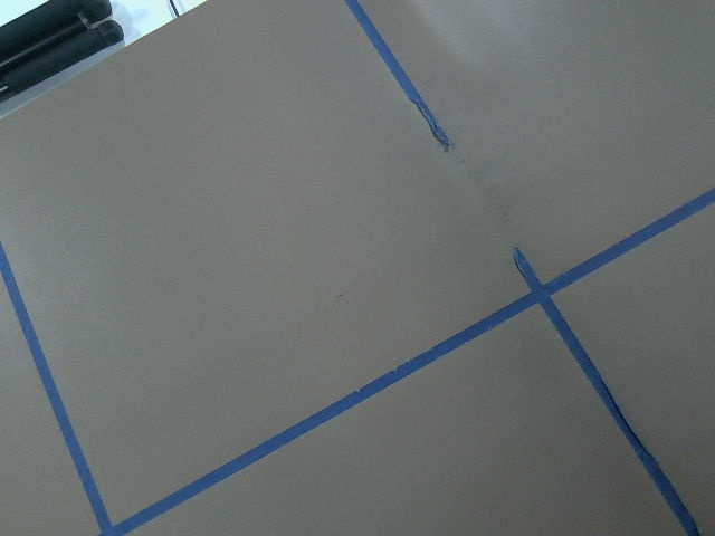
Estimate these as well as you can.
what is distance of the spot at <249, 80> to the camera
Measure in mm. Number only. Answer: 490
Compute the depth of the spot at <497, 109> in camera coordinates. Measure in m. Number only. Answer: 0.46
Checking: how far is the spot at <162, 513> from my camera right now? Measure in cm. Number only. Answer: 42
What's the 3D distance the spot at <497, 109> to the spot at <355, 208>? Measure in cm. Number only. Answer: 15
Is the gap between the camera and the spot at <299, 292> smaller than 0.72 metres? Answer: yes
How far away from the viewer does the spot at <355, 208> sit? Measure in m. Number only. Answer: 0.45
